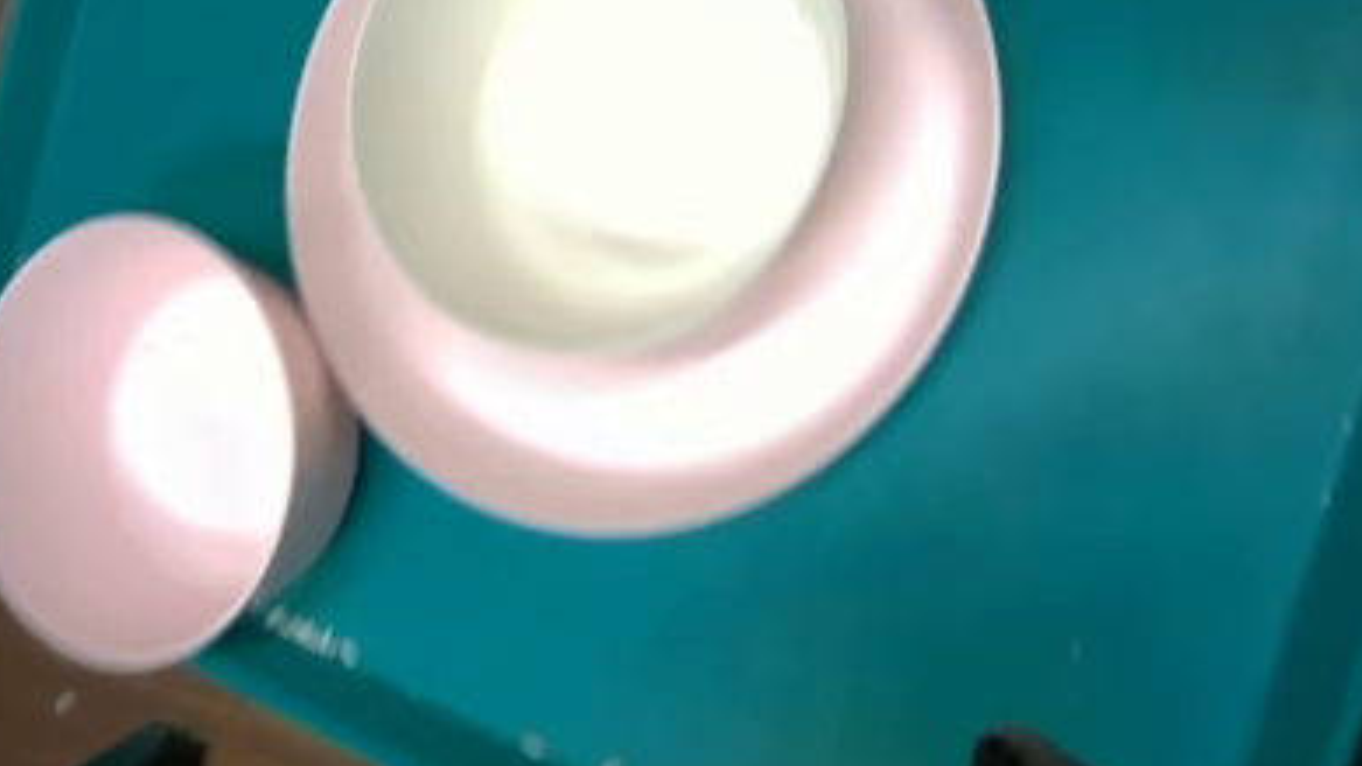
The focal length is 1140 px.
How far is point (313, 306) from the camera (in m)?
0.309
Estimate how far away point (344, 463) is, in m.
0.317
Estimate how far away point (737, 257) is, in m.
0.275
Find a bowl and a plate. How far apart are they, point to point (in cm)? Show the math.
Bowl: at (159, 428), depth ~ 35.4 cm
Plate: at (642, 442), depth ~ 28.4 cm
Difference across the image ~ 14.7 cm
Depth difference = 35.4 - 28.4 = 7.0 cm
Total distance = sqrt(difference across the image**2 + depth difference**2) = sqrt(14.7**2 + 7.0**2) = 16.3 cm
